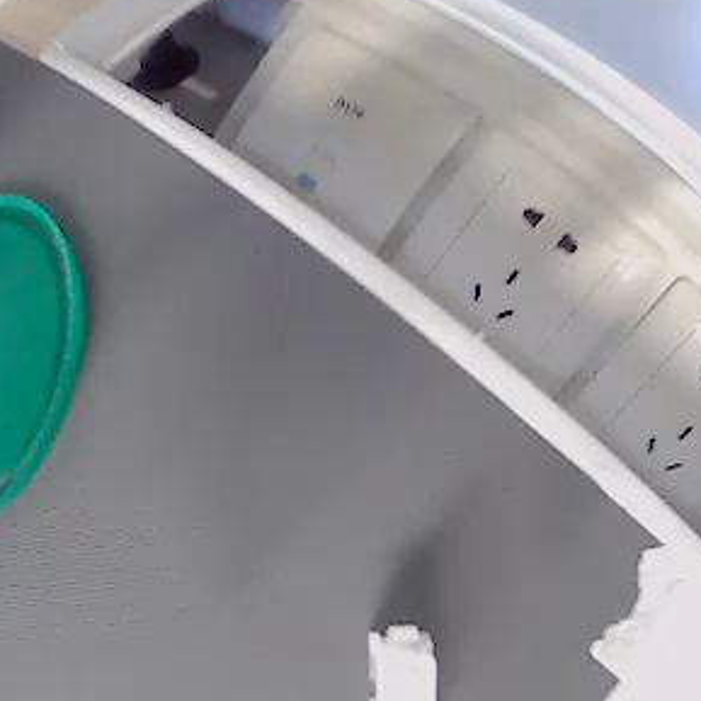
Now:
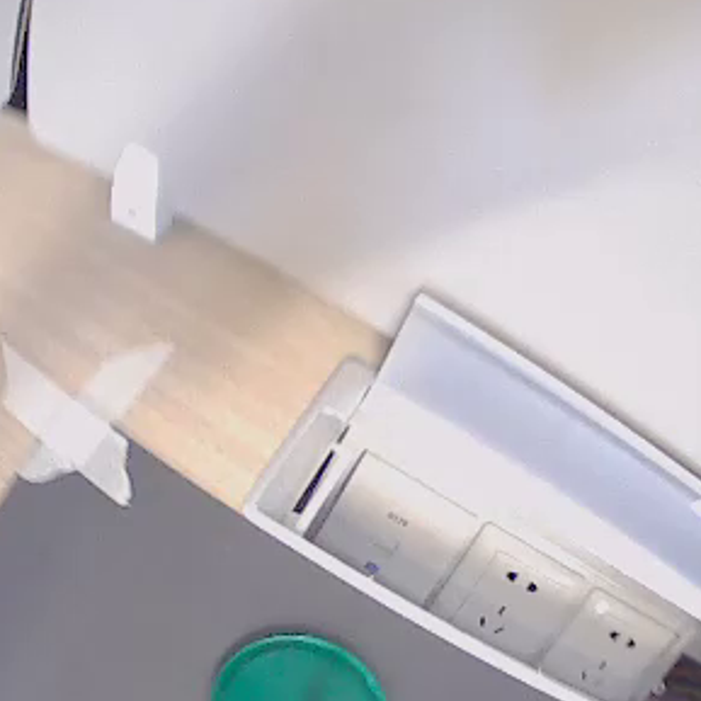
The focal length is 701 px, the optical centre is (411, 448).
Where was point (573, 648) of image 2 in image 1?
[636, 384]
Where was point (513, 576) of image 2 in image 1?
[534, 217]
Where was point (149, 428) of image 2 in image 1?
[4, 16]
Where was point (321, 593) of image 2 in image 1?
[71, 133]
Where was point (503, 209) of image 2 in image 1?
out of view
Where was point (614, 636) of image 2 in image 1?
out of view
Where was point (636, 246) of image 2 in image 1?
out of view
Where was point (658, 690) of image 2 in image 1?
out of view
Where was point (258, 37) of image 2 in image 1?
out of view
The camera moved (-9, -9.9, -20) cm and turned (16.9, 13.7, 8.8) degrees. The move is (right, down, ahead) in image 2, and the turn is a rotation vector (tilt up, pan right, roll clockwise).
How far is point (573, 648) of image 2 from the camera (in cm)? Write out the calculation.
Match in image 1: (636, 384)
Lens distortion: too large to triangulate
Estimated depth ≈ 46.3 cm
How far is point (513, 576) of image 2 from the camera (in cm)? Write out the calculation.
Match in image 1: (534, 217)
Lens distortion: too large to triangulate
Estimated depth ≈ 45.5 cm
